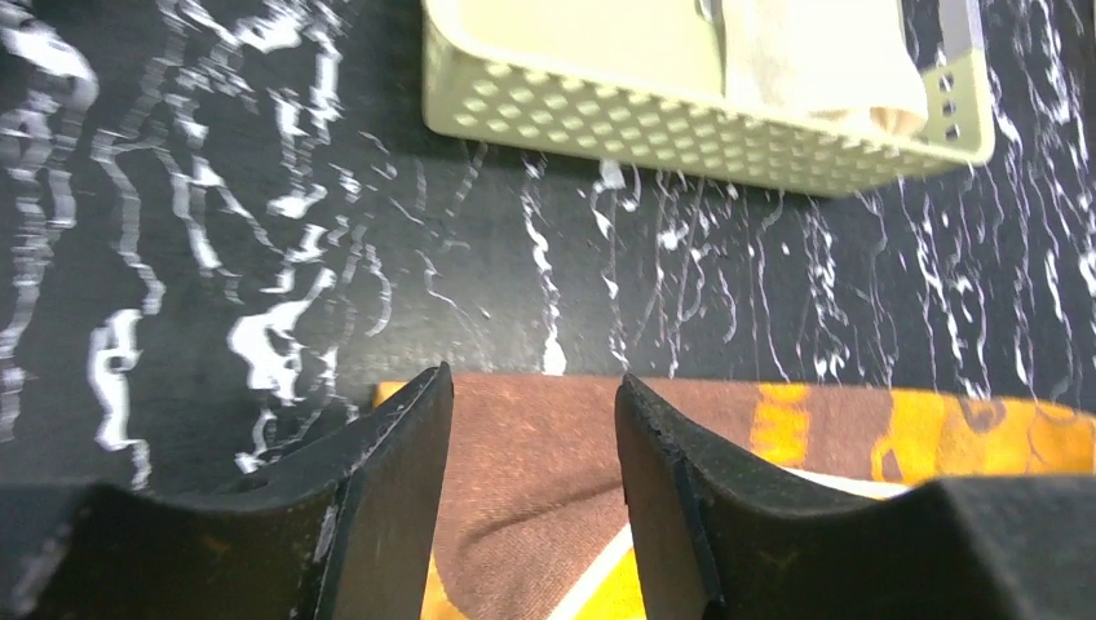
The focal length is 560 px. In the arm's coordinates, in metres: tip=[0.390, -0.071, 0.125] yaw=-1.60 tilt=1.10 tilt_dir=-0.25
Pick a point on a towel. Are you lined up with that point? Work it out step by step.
Towel: at (816, 57)
Spot straight below the gripper: (439, 397)
Error right in the image ≈ 0.180 m
Error up in the image ≈ 0.176 m
Image right, in the arm's axes = (cos(yaw), sin(yaw)) = (cos(-1.60), sin(-1.60)) = (-0.029, -1.000)
Image up, in the arm's axes = (-sin(yaw), cos(yaw)) = (1.000, -0.029)
Move = error right · image right + error up · image up = 0.180 · (-0.029, -1.000) + 0.176 · (1.000, -0.029) = (0.171, -0.185) m
Target = tip + move = (0.390, -0.071) + (0.171, -0.185) = (0.561, -0.256) m
Distance to move = √(0.171² + (-0.185)²) = 0.252 m
Lined up (within 0.02 m)? 0.252 ≥ 0.02, so no
